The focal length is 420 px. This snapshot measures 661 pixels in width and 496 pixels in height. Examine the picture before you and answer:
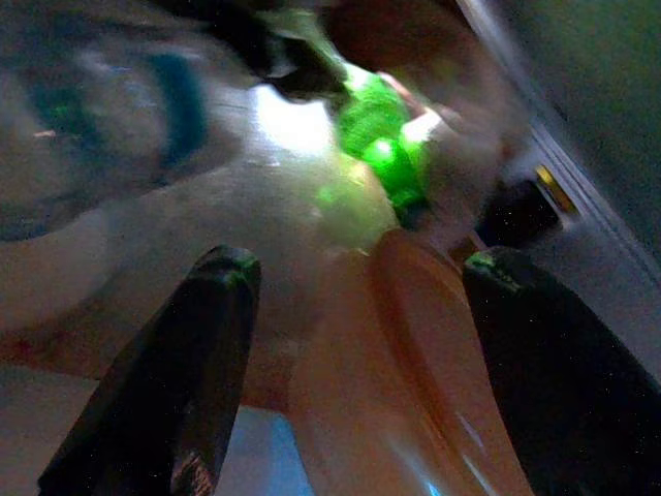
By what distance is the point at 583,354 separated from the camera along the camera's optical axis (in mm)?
65

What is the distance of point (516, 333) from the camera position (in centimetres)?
7.8

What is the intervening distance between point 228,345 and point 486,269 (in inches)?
2.21

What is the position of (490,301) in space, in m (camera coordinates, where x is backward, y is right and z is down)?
(-0.090, 0.033, 0.012)

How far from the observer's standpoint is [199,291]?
0.075m

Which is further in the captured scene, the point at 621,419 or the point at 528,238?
the point at 528,238

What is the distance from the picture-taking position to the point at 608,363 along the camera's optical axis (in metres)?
0.063

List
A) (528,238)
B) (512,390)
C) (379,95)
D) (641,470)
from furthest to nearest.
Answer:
(528,238), (379,95), (512,390), (641,470)

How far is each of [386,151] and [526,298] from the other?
34.7 centimetres

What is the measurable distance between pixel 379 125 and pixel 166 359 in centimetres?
36.6

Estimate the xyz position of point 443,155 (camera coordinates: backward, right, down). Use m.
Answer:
(-0.398, 0.103, -0.085)

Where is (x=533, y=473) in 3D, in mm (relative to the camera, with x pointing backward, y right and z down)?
(-74, 35, 40)

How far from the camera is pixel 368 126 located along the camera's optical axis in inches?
15.61

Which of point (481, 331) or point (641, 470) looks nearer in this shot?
point (641, 470)

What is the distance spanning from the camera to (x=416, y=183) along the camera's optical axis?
1.279ft

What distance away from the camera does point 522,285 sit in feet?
0.262

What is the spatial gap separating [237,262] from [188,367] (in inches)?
1.27

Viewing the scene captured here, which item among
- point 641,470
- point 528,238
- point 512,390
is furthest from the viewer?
point 528,238

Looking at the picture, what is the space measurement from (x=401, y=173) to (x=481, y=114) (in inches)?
3.65

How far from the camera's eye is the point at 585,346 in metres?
0.066

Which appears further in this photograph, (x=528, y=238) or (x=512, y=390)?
(x=528, y=238)

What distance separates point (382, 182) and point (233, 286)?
1.102ft

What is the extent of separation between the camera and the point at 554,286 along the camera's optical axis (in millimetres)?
78
